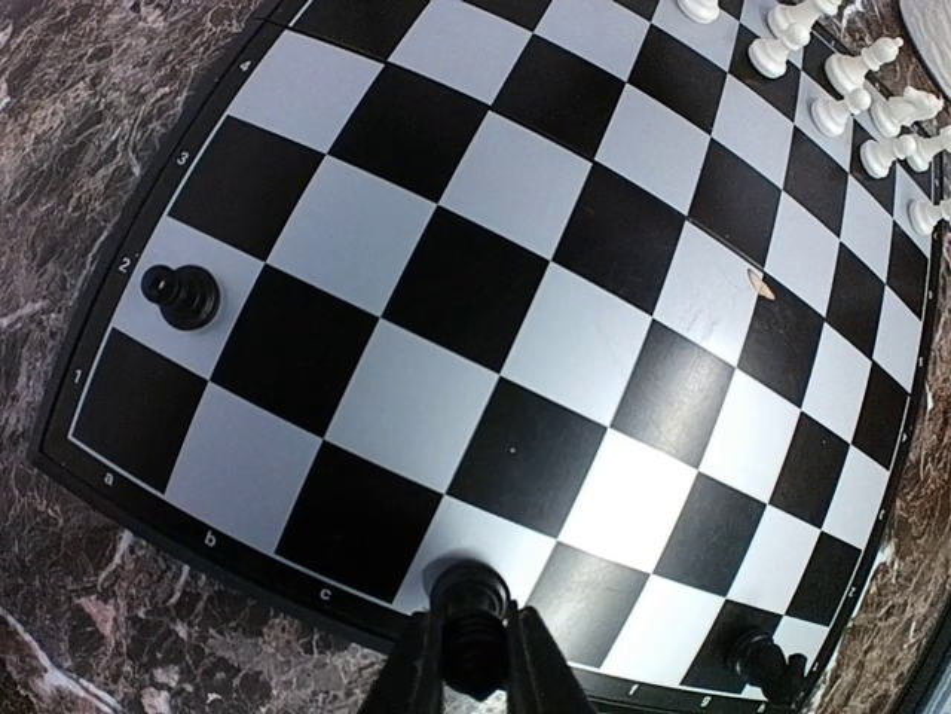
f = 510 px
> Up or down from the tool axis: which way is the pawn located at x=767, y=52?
up
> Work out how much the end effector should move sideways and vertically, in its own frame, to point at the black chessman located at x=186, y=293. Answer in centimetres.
left: 6.6, up: 5.8
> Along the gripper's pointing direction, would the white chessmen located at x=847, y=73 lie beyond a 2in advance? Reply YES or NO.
YES
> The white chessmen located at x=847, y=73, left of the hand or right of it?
right
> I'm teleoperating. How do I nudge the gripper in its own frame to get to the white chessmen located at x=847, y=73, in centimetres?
right: 15.1, up: 13.4, forward: 11.4
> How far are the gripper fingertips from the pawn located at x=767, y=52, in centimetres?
19.7
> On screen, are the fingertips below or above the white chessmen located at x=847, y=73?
below
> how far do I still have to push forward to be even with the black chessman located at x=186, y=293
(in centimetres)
3.8
